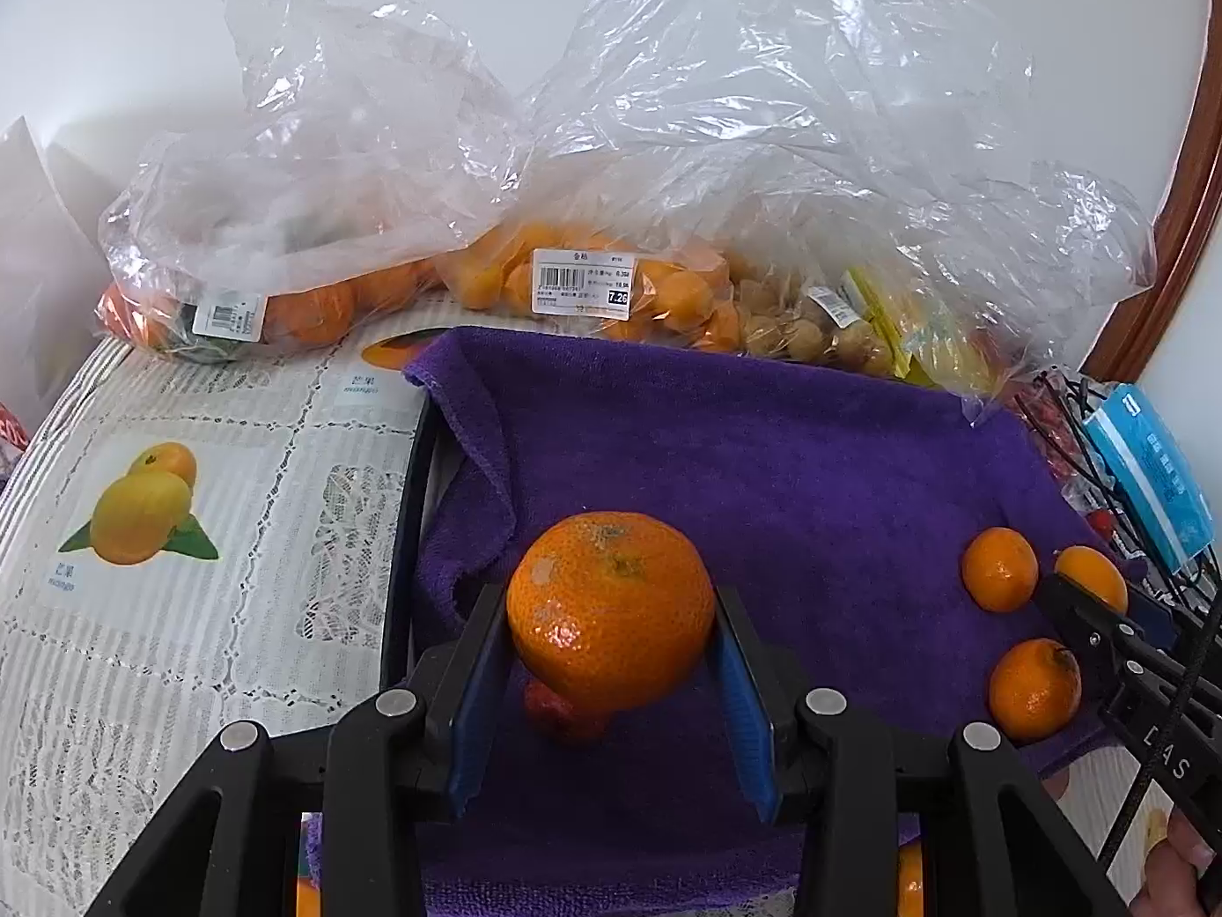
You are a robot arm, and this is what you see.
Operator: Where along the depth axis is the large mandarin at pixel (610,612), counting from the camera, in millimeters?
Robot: Depth: 95mm.
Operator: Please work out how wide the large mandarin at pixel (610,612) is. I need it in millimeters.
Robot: I'd estimate 41mm.
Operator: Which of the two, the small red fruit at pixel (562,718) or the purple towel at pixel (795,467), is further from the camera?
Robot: The purple towel, by depth.
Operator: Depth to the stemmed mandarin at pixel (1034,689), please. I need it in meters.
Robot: Its depth is about 0.145m.
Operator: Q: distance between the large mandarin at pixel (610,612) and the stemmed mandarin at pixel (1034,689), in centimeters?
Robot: My estimate is 18.0cm.
